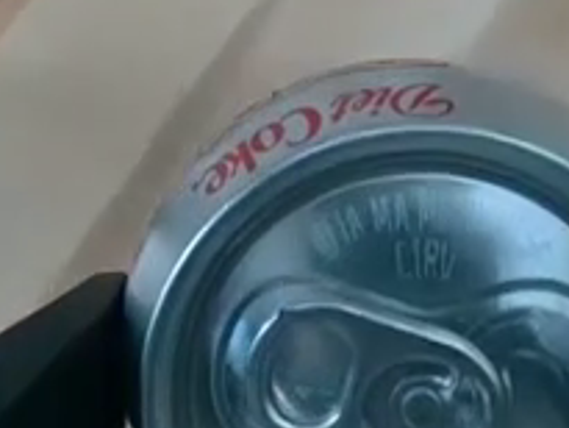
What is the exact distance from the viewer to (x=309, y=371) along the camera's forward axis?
88mm

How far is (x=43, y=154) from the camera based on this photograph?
0.21 meters

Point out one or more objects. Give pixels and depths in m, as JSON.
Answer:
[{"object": "silver Diet Coke can", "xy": [414, 379], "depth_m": 0.087}]

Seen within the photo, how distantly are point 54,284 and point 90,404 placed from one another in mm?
127

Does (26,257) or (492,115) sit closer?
(492,115)

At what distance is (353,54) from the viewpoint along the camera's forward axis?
20.9 centimetres

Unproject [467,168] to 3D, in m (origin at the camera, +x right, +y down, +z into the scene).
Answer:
(0.017, -0.004, 0.084)

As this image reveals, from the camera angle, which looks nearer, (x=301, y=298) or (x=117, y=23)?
(x=301, y=298)

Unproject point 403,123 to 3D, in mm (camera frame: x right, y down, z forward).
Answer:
(11, -9, 85)

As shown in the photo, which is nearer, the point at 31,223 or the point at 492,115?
the point at 492,115

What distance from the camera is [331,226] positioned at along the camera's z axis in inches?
3.42

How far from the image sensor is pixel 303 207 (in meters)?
0.09

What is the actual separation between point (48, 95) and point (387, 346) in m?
0.15

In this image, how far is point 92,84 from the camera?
21.1 centimetres

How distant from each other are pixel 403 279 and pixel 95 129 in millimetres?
138

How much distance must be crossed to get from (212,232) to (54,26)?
0.14 metres

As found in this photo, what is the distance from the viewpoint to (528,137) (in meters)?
0.09

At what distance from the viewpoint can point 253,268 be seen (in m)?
0.09
